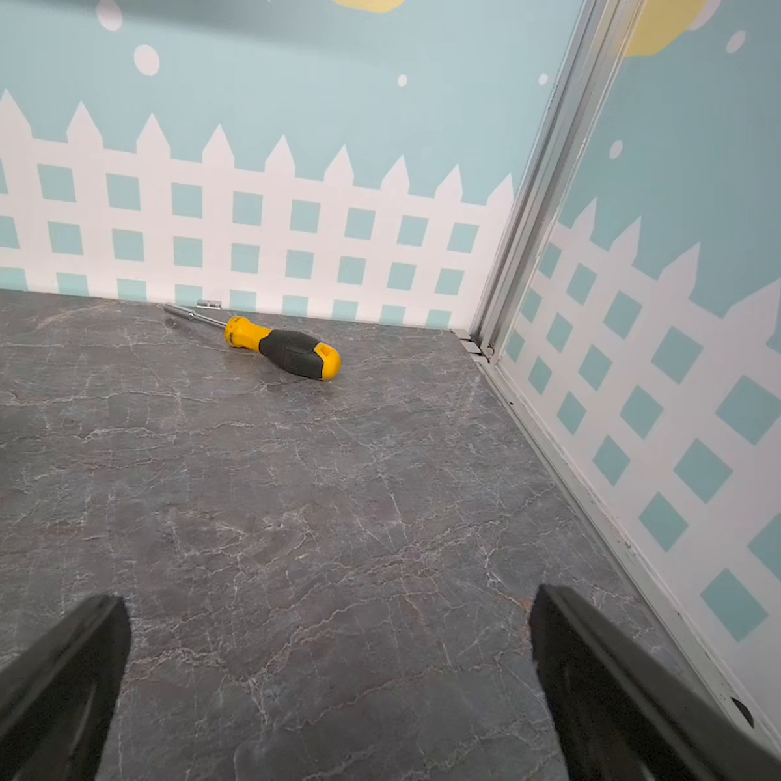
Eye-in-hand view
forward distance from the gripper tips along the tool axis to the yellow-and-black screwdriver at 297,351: 28.4 centimetres.
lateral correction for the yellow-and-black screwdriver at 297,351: Left.
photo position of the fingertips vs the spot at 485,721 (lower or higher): Higher.
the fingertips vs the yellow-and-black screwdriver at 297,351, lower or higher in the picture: Lower.
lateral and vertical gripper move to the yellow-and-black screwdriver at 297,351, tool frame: Left 3.1 centimetres, down 6.1 centimetres.
